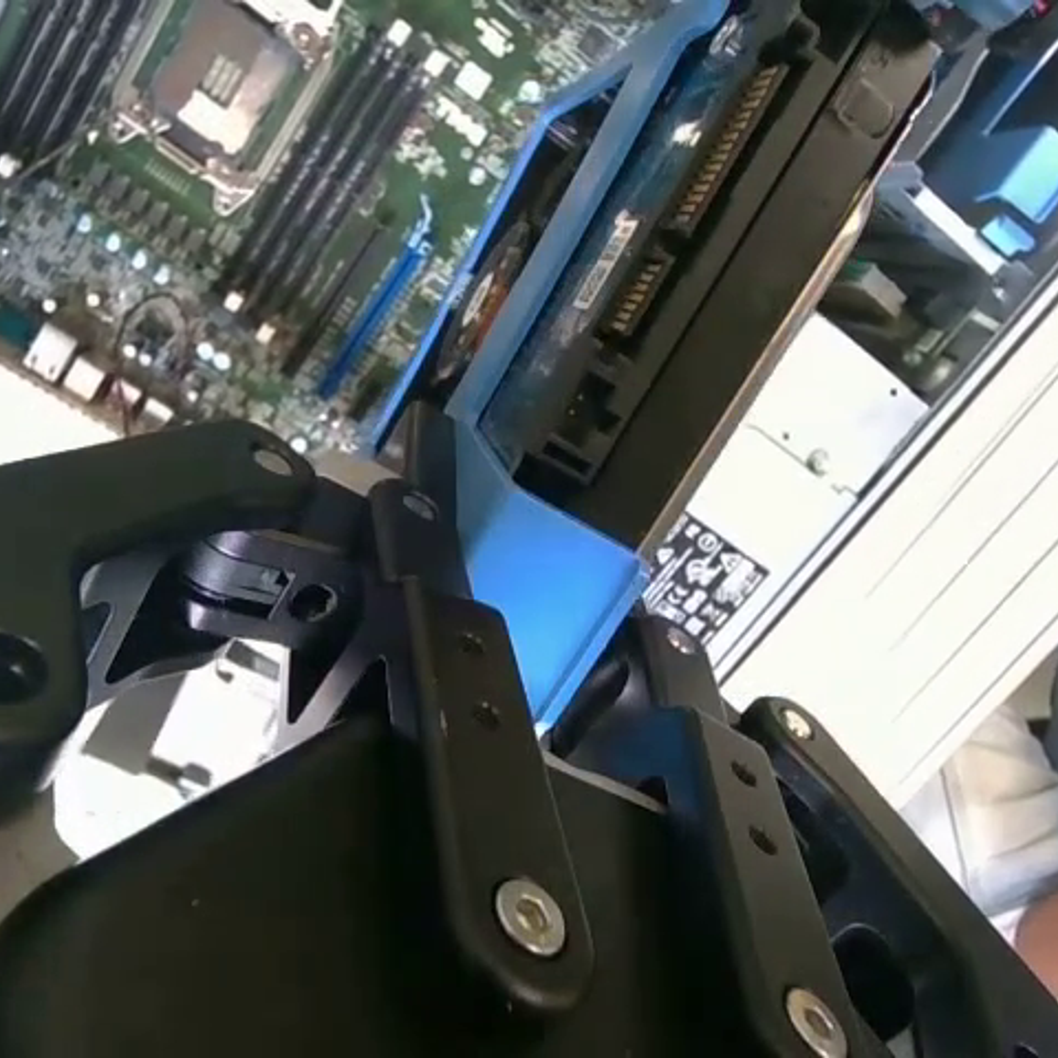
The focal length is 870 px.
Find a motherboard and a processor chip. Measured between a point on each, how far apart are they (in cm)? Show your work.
Motherboard: at (197, 208), depth ≈ 42.2 cm
Processor chip: at (225, 71), depth ≈ 40.3 cm
Gap across the image ≈ 6.0 cm
Depth gap = 42.2 - 40.3 = 1.9 cm
Distance = √(gap across the image² + depth gap²) = √(6.0² + 1.9²) = 6.3 cm
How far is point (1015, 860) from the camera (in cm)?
83.8
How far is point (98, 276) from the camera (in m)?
0.428
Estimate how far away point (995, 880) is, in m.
0.831
